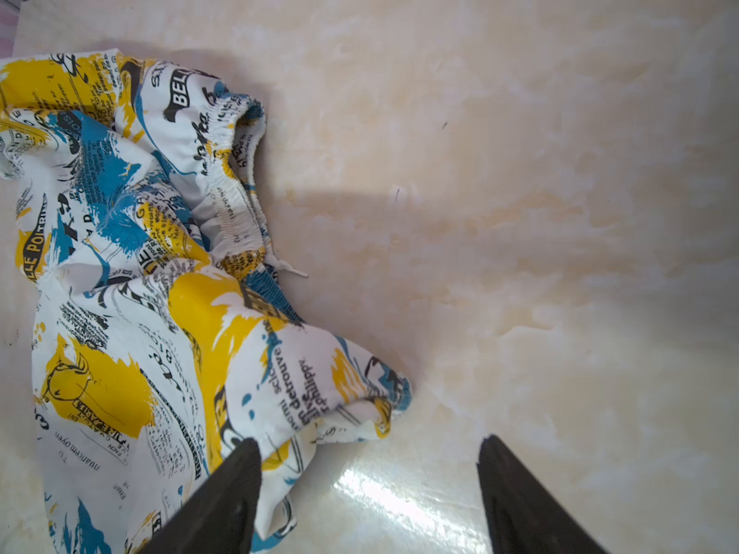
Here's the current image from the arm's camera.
**Question:** Which is closer: pixel 70,364, pixel 52,33? Answer in a sentence.
**Answer:** Between pixel 52,33 and pixel 70,364, the nearer to the camera turns out to be pixel 70,364.

**Question:** Find the depth of pixel 626,309. Answer in a sentence.
**Answer:** The camera is separated from pixel 626,309 by 15.0 centimetres.

**Question:** In this image, is pixel 172,34 over 20 centimetres away from the camera? Yes or no?
**Answer:** yes

**Question:** Estimate depth: pixel 599,335. Answer in a sentence.
**Answer:** From the viewpoint of this photo, pixel 599,335 is 15.4 centimetres away.

**Question:** Which one is closer up, pixel 355,174 or pixel 692,189? Answer in a sentence.
**Answer:** From the camera's viewpoint, the closer of pixel 355,174 and pixel 692,189 is pixel 692,189.

**Question:** Estimate the true distance between pixel 172,34 and pixel 355,174. Tell me briefly.
**Answer:** Straight-line distance, pixel 172,34 to pixel 355,174: 25.4 centimetres.

